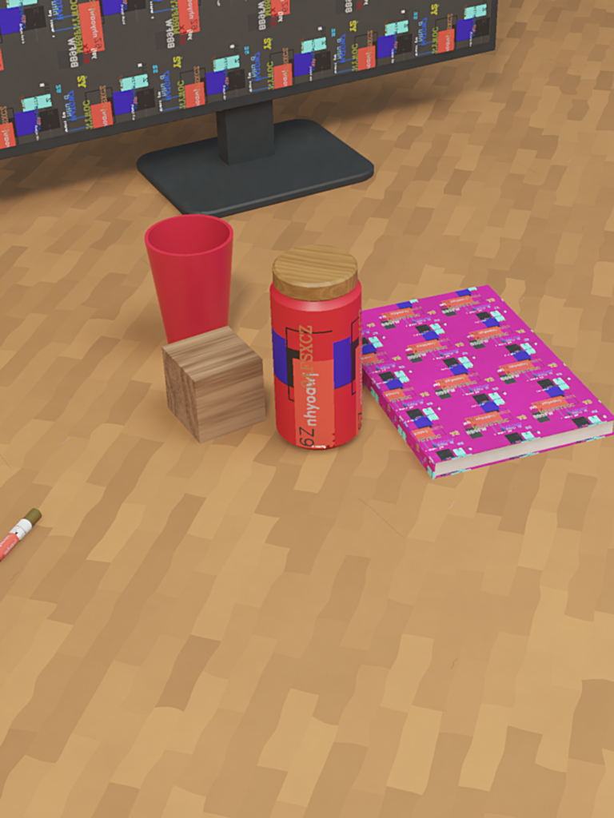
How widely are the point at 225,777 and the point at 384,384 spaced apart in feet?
1.295

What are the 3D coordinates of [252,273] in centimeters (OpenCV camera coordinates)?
(-5.1, -12.7, 125.9)

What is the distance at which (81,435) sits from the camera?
1.052 metres

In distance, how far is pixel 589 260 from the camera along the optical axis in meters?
1.263

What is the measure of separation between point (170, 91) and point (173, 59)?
32mm

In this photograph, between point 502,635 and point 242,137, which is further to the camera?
point 242,137

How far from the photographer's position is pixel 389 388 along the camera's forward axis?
1.069m

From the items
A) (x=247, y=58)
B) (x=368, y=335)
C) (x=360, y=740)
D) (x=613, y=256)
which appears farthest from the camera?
(x=247, y=58)

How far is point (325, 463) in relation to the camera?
101.5 cm

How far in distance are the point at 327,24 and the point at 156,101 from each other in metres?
0.200

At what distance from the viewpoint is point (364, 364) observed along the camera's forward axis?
109.8cm

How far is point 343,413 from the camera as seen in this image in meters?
1.009

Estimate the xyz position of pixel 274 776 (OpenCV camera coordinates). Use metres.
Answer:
(-0.019, 0.211, 0.772)

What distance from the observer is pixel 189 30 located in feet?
4.340

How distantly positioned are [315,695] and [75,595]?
186mm

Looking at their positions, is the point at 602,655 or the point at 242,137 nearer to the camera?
the point at 602,655

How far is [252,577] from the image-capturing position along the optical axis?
2.991ft

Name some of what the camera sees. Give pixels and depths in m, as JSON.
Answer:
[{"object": "jar", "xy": [316, 346], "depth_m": 0.968}, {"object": "book", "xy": [473, 383], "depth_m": 1.072}]
